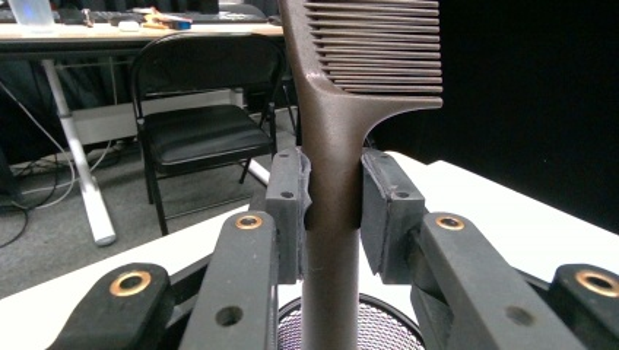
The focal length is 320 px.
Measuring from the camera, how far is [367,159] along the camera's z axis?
0.10 meters

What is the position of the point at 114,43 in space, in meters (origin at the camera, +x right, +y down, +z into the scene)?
(-0.478, -0.324, 0.770)

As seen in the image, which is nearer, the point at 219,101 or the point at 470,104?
the point at 470,104

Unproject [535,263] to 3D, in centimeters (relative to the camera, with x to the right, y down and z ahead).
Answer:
(24.4, 9.6, 34.1)

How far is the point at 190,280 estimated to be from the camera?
2.77 inches

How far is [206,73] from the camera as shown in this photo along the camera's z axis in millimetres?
898

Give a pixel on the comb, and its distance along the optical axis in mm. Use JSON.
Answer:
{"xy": [343, 110], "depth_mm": 100}

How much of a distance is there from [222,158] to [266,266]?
100.1 cm

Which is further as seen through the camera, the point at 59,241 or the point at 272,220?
the point at 59,241

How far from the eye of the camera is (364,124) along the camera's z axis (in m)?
0.10

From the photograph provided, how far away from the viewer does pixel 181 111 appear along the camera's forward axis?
4.062 feet

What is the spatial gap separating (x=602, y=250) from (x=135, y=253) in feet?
1.75

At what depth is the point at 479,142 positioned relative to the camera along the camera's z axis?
1048 mm

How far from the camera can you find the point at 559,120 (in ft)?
2.82

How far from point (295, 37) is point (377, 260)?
7.4 centimetres

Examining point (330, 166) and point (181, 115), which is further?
point (181, 115)

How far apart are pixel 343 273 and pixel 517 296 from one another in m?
0.06

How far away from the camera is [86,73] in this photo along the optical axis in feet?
5.03
